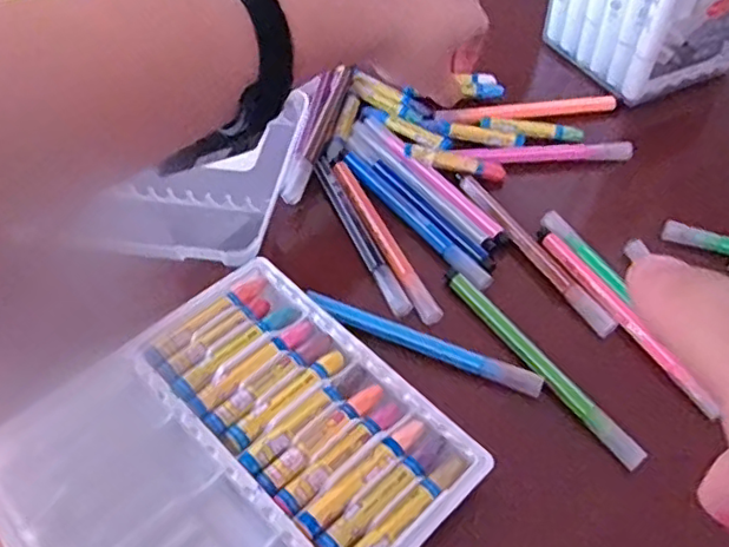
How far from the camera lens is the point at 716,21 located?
445 millimetres

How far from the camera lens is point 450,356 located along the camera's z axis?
1.077 ft

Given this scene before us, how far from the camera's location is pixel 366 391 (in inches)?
12.40

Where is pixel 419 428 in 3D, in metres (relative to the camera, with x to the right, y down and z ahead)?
(0.025, 0.071, 0.305)

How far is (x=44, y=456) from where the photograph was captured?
295 mm

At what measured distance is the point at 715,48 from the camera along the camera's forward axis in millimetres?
469

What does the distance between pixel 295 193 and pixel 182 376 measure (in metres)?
0.137

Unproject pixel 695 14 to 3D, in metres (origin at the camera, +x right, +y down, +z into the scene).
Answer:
(0.212, -0.166, 0.428)

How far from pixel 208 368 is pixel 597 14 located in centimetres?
36.1

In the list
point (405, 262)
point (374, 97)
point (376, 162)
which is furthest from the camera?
point (374, 97)

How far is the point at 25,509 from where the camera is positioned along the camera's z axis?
28.3 cm

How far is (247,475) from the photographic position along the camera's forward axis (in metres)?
0.285

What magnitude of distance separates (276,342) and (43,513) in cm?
12.4

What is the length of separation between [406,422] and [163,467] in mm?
110

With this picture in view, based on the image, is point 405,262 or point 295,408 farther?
point 405,262

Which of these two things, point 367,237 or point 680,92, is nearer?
point 367,237

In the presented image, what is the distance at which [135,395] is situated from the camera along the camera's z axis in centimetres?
31.0

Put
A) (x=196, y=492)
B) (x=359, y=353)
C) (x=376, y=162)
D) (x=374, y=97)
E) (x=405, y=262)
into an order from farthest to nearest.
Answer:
(x=374, y=97) → (x=376, y=162) → (x=405, y=262) → (x=359, y=353) → (x=196, y=492)

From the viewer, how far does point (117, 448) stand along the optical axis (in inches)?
11.73

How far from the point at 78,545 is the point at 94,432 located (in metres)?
0.048

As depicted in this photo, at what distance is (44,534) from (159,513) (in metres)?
0.048

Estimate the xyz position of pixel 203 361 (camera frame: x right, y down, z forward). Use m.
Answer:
(-0.078, 0.042, 0.323)

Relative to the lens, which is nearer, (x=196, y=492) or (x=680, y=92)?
(x=196, y=492)
